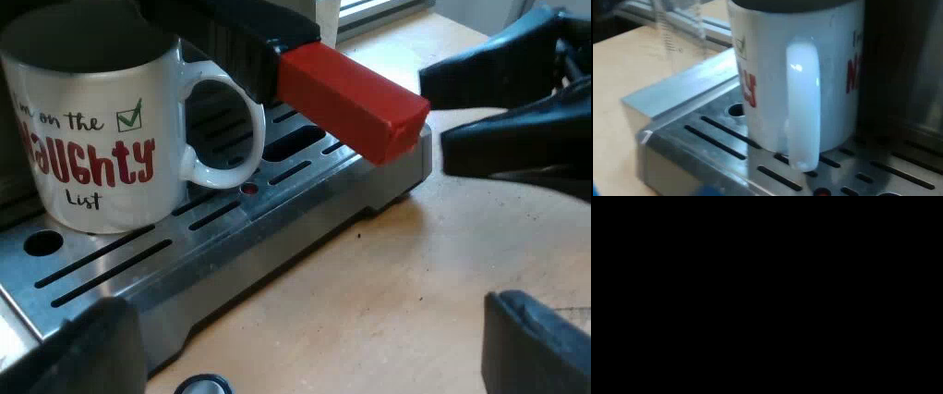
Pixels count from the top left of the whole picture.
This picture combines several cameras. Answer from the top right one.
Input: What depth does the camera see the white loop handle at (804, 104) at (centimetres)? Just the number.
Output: 19.9
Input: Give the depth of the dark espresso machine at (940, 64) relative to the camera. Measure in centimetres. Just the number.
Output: 24.9
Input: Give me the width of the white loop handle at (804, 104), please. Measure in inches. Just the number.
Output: 0.6
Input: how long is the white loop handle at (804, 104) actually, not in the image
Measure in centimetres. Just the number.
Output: 6.9
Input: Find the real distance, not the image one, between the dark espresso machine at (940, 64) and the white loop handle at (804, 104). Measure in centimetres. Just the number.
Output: 10.4
